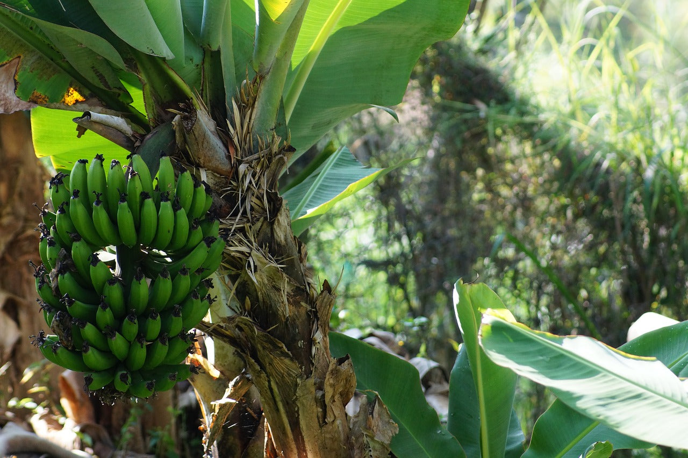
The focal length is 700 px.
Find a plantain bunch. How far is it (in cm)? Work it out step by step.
Location: (125, 274)
Edge pixels: (115, 396), (135, 155)
Size in the image = sqrt((135 - 115)^2 + (396 - 155)^2) = 242 px
Actual size: about 46.7 cm
Depth = focal length * actual size / size in the image = 700 * 46.7 / 242 = 135.1 cm
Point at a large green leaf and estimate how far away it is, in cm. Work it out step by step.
Location: (398, 399)
Edge pixels: (335, 332), (453, 457)
Size in the image = sqrt((453 - 335)^2 + (457 - 332)^2) = 172 px
Actual size: about 45.0 cm
Depth = focal length * actual size / size in the image = 700 * 45.0 / 172 = 183.1 cm
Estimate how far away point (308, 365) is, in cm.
159.5
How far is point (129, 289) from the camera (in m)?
1.37
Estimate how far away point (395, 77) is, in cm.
189.3
